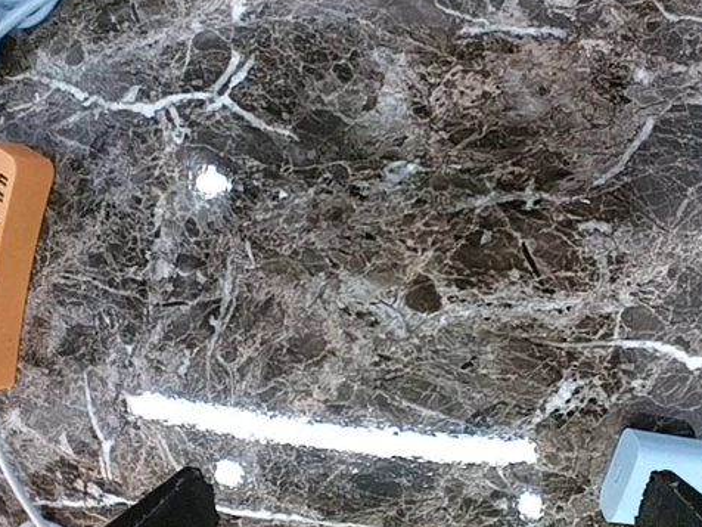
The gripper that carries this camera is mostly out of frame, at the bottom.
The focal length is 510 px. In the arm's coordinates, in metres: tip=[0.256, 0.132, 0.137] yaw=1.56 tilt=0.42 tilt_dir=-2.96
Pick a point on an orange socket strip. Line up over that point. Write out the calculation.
Orange socket strip: pixel (9, 182)
Spot straight below the gripper: (454, 355)
Error right in the image ~ -0.239 m
Error up in the image ~ 0.086 m
Image right, in the arm's axes = (cos(yaw), sin(yaw)) = (cos(1.56), sin(1.56)) = (0.011, 1.000)
Image up, in the arm's axes = (-sin(yaw), cos(yaw)) = (-1.000, 0.011)
Move = error right * image right + error up * image up = -0.239 * (0.011, 1.000) + 0.086 * (-1.000, 0.011) = (-0.089, -0.238) m
Target = tip + move = (0.256, 0.132) + (-0.089, -0.238) = (0.167, -0.106) m
Length of the move = sqrt((-0.089)**2 + (-0.238)**2) = 0.254 m
Lined up already (within 0.02 m)? 0.254 >= 0.02, so no
